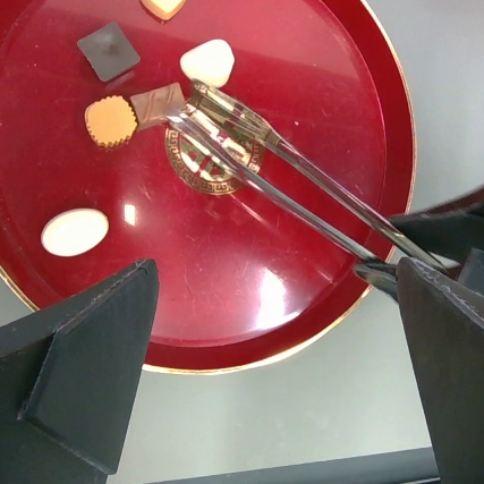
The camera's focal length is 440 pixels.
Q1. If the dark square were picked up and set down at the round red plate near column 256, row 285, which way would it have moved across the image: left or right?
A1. right

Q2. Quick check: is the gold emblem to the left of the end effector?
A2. Yes.

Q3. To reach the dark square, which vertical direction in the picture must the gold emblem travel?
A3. up

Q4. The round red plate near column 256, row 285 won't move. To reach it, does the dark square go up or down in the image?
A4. down

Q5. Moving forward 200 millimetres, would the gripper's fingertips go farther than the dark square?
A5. Yes.

